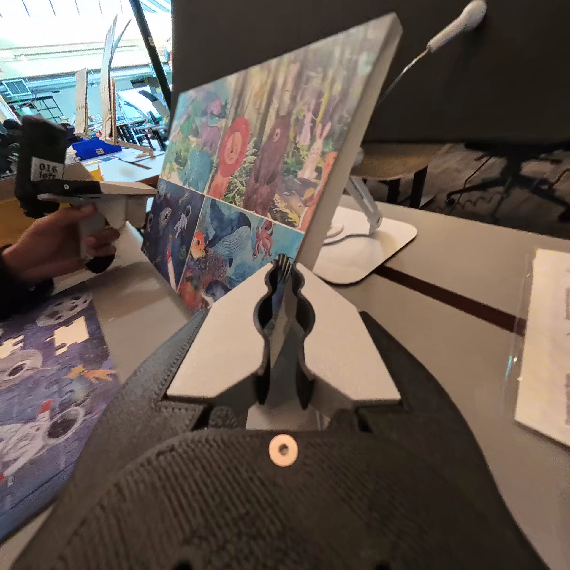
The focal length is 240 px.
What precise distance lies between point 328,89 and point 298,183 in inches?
2.11

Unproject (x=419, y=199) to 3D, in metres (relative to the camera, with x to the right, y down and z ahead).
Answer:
(0.963, -0.615, 1.710)

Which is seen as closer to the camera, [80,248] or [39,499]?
[39,499]

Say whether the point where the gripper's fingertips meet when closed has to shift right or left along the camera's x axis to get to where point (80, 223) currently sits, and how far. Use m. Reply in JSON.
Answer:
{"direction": "left", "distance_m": 0.271}

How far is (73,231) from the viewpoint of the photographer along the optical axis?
1.058 ft

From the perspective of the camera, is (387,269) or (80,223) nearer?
(387,269)

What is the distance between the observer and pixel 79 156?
1.595m

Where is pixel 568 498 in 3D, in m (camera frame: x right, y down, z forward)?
(0.141, 0.106, 0.119)

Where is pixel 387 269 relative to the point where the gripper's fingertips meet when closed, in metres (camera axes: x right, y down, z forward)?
(0.118, -0.004, 0.123)

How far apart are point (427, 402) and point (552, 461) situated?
0.144 metres

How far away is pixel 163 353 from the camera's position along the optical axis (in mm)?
76

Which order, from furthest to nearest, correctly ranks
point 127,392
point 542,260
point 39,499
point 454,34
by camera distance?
point 542,260 > point 39,499 > point 454,34 > point 127,392

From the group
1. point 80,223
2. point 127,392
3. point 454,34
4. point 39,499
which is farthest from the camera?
point 80,223

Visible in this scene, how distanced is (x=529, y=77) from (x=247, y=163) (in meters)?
0.161

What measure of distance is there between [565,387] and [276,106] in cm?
26.8

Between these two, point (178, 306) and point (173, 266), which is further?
point (178, 306)

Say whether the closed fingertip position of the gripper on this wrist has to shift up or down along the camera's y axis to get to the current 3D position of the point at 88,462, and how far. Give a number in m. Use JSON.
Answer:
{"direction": "down", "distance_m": 0.052}

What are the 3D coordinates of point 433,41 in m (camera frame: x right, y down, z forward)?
(0.077, -0.126, 0.123)

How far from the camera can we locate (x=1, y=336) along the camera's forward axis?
29.3 centimetres

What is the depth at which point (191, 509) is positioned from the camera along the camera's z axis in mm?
42

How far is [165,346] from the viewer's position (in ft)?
0.257

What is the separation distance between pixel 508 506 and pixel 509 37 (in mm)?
230

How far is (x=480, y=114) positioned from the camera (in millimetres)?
127

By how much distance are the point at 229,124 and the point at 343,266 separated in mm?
184

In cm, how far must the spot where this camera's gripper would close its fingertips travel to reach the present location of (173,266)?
16.5

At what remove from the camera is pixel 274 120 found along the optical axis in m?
0.168

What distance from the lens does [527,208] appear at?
5.010 feet
